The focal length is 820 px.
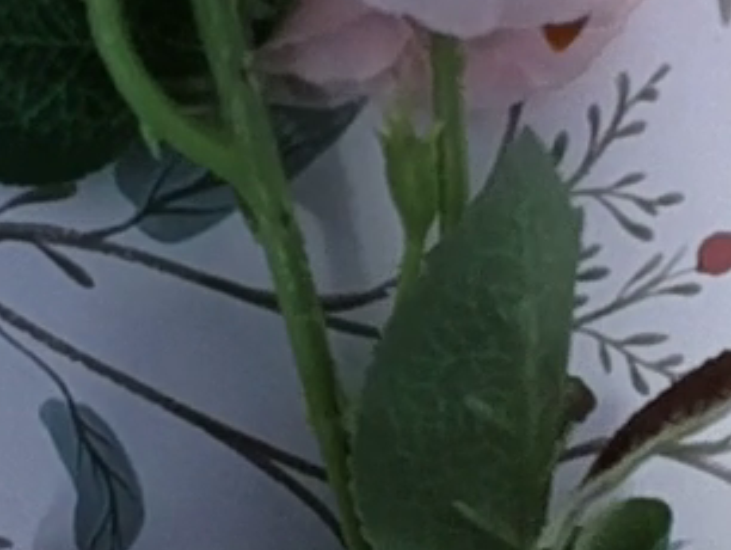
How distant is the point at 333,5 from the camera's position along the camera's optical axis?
8.0 cm

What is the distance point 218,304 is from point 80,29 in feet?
0.12

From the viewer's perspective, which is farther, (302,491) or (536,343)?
(302,491)

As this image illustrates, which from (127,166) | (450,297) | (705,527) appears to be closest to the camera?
(450,297)

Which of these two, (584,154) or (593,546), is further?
(584,154)

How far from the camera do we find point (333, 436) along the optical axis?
100 millimetres

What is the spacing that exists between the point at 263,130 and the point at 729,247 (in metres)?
0.07

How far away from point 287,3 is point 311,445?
5.4cm

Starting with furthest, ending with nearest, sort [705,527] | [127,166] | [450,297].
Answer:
[705,527] > [127,166] > [450,297]

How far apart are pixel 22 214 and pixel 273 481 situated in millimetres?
46

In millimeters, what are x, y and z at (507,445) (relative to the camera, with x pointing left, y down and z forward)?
(-13, 16, 74)

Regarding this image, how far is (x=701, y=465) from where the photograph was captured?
0.12m

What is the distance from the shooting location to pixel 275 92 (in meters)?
0.10

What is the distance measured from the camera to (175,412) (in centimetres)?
9.8

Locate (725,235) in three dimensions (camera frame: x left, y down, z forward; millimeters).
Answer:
(-55, -5, 116)

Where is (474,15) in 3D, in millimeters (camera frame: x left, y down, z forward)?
(-9, -21, 64)

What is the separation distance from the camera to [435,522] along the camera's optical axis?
0.08m

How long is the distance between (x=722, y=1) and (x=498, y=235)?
0.07 m

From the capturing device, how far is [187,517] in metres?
0.10

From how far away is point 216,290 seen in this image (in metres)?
0.10

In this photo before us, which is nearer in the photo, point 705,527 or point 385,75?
point 385,75

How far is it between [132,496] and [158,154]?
4.3cm

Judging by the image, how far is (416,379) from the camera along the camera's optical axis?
73mm
